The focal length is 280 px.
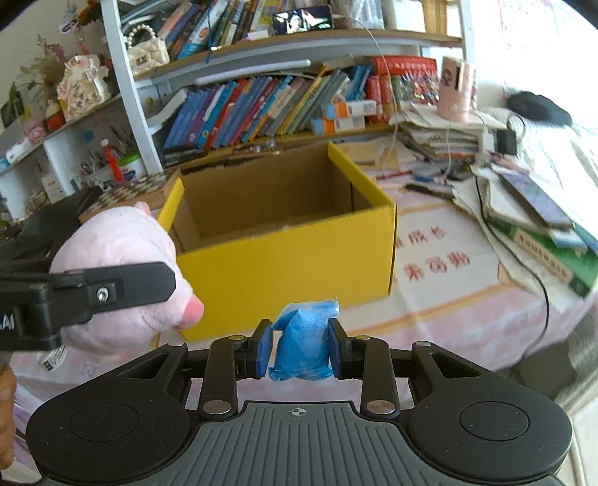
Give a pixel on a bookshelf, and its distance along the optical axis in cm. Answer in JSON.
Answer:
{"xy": [262, 108], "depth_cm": 68.7}

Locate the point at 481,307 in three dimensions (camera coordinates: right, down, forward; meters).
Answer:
(0.204, 0.055, 0.265)

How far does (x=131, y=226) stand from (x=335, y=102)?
70.9 cm

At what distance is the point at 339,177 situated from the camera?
0.375m

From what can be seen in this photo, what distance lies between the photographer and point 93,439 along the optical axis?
1.44 inches

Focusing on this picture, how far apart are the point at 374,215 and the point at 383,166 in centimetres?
39.2

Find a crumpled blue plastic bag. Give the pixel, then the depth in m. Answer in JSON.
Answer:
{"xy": [303, 340], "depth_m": 0.118}

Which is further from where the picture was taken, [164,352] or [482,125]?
[482,125]

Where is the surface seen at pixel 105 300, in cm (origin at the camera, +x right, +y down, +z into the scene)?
(-7.3, 1.5, 8.5)

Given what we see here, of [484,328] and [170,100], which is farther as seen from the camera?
[170,100]

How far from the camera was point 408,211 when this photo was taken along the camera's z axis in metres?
0.426

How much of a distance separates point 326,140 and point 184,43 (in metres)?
0.478

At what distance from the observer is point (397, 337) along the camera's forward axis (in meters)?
0.261

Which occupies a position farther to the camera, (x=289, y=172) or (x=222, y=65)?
(x=222, y=65)

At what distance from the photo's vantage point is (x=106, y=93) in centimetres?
51.9

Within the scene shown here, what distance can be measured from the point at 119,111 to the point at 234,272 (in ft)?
3.208

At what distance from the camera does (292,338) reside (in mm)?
119

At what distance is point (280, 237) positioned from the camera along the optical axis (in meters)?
0.224

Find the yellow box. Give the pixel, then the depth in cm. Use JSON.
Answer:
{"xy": [284, 262], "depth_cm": 24.0}

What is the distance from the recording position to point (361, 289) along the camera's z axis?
284mm
